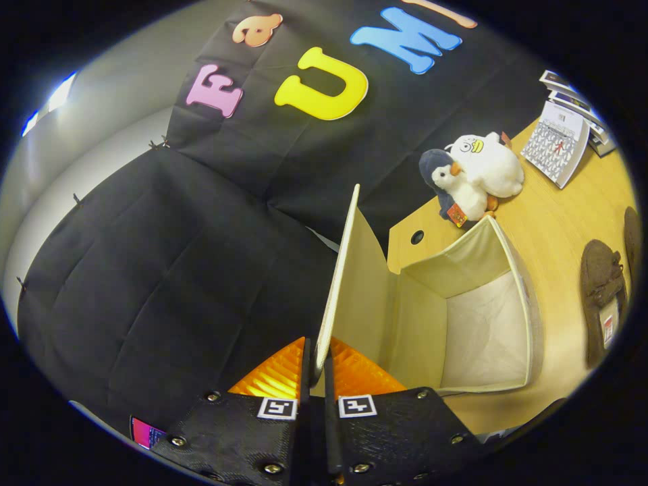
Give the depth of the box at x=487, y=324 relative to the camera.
29.9 centimetres
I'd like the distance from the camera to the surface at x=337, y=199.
97.2 centimetres
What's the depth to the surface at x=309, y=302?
88.9 centimetres
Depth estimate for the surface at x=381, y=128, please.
68.5 centimetres
